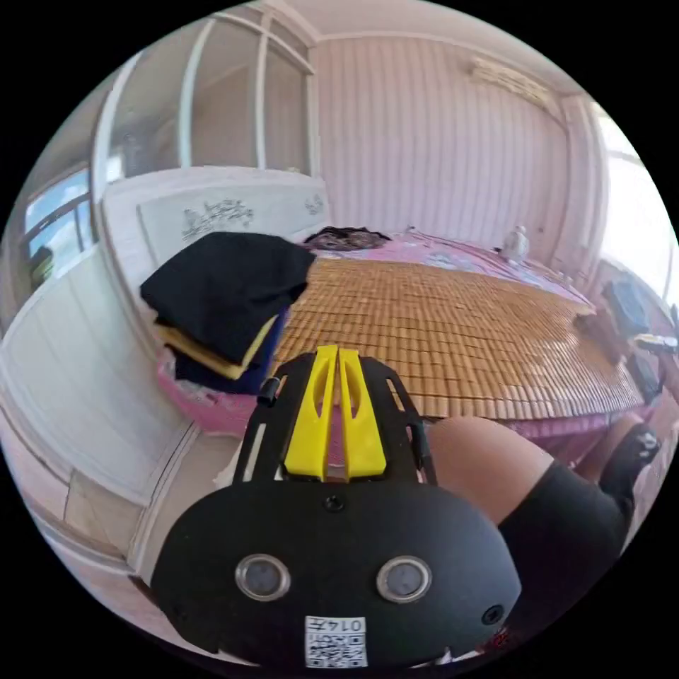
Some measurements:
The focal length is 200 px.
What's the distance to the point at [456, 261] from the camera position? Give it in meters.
1.074m.
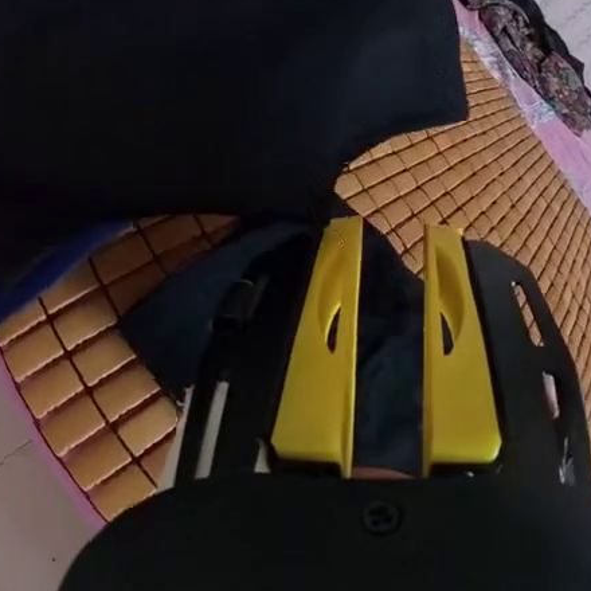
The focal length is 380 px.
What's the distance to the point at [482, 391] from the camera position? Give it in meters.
0.069m.
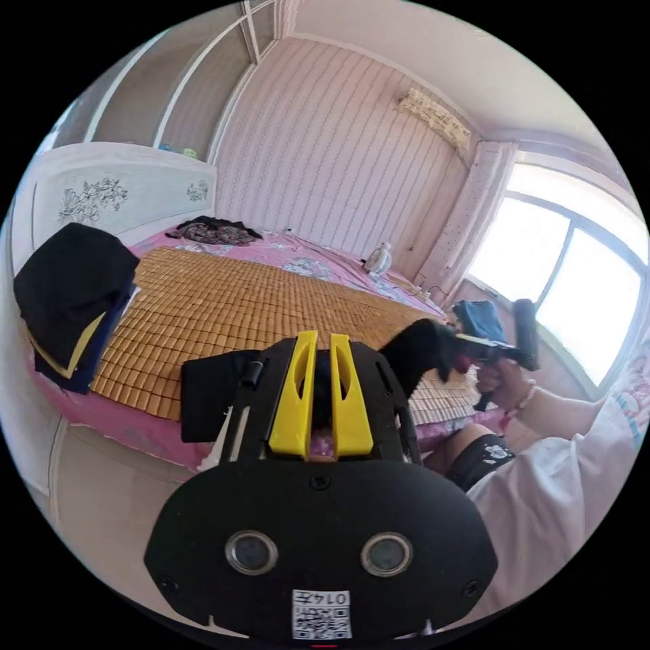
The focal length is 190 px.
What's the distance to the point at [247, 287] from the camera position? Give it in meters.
0.713m.
